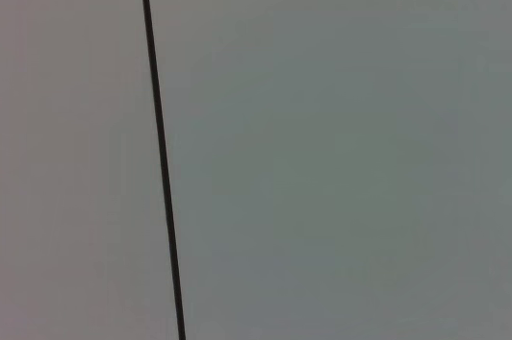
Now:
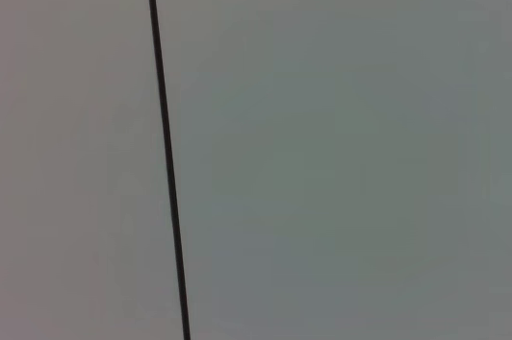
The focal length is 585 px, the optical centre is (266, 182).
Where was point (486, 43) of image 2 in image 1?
[474, 49]
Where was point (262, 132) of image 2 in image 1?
[255, 136]
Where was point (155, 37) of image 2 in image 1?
[149, 44]
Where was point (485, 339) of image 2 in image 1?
[475, 339]
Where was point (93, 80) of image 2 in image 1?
[88, 86]
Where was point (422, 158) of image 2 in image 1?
[412, 162]
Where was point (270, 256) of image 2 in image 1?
[264, 259]
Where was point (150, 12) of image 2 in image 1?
[144, 19]
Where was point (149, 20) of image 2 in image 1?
[143, 27]
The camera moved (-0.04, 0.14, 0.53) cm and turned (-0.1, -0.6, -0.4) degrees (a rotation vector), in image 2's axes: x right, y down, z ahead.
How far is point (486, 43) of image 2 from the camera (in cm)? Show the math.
Match in image 1: (474, 49)
Lens distortion: small
Corrected for the turn = (474, 49) rotated by (0.1, 0.6, 0.4) degrees = (482, 49)
Shift in y = 49 - 43 = 6 px, too small to triangulate
Estimated depth ≈ 32.8 cm
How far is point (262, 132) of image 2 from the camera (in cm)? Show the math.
Match in image 1: (255, 136)
Lens distortion: small
Corrected for the turn = (255, 136) rotated by (0.1, 0.6, 0.4) degrees = (261, 135)
Shift in y = 135 - 132 = 3 px, too small to triangulate
Estimated depth ≈ 33.4 cm
